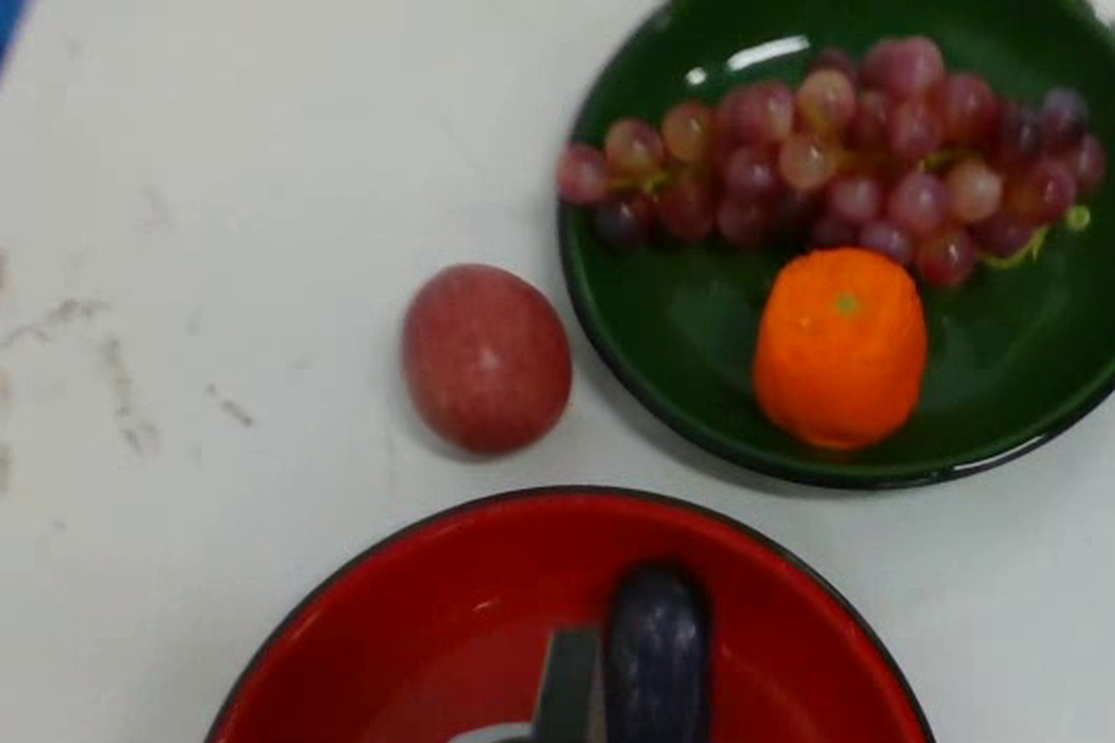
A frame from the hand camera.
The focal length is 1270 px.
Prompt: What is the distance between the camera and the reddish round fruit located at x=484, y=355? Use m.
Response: I'd say 0.417 m.

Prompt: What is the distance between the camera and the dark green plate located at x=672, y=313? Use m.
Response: I'd say 0.470 m.

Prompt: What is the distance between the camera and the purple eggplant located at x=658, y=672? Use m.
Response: I'd say 0.392 m.

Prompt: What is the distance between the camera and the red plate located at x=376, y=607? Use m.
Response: I'd say 0.426 m.

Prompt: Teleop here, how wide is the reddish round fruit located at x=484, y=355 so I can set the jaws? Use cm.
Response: Roughly 5.6 cm.

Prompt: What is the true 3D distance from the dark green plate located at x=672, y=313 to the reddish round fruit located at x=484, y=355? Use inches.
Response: I get 3.3 in.

